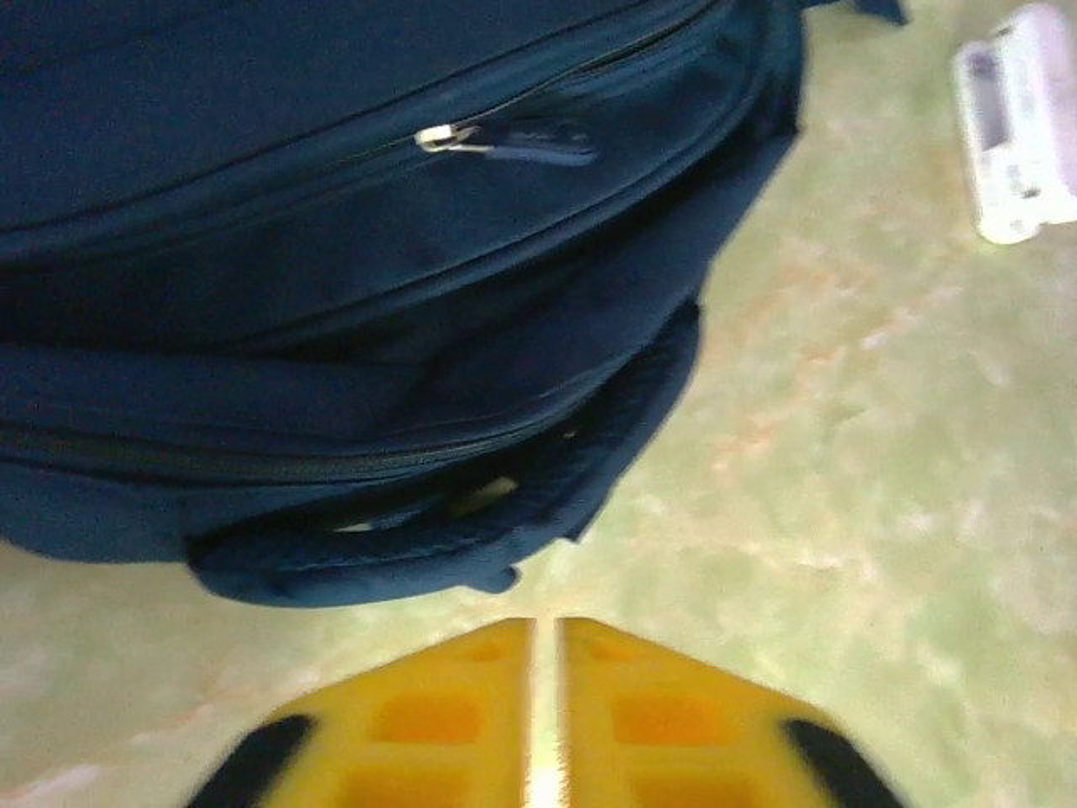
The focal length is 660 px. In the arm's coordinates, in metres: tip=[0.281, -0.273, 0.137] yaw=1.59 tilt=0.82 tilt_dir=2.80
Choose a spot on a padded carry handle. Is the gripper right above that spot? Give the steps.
Padded carry handle: pixel (421, 531)
Spot straight below the gripper: (439, 590)
Offset right in the image ≈ -0.005 m
Offset up in the image ≈ 0.014 m
Image right, in the arm's axes = (cos(yaw), sin(yaw)) = (cos(1.59), sin(1.59)) = (-0.019, 1.000)
Image up, in the arm's axes = (-sin(yaw), cos(yaw)) = (-1.000, -0.019)
Move = offset right × image right + offset up × image up = -0.005 × (-0.019, 1.000) + 0.014 × (-1.000, -0.019) = (-0.014, -0.005) m
New position = tip + move = (0.281, -0.273) + (-0.014, -0.005) = (0.267, -0.278) m
Distance to move = √((-0.014)² + (-0.005)²) = 0.015 m
Lined up (within 0.02 m)? 0.015 < 0.02, so yes
